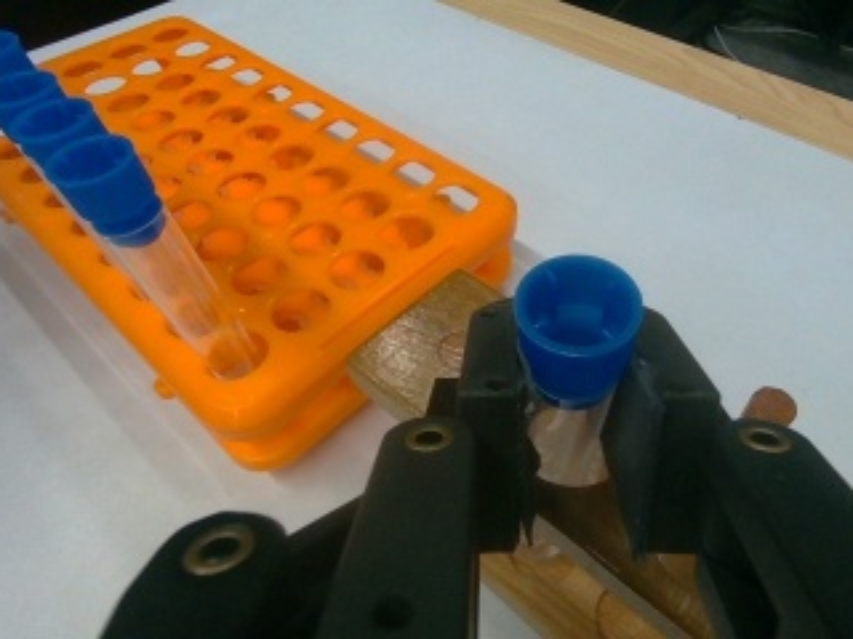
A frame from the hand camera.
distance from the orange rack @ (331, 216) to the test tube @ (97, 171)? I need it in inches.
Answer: 3.5 inches
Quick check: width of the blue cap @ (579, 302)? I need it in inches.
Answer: 0.6 inches
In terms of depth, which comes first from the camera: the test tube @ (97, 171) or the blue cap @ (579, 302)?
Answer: the blue cap
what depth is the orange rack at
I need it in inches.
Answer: 8.0 inches
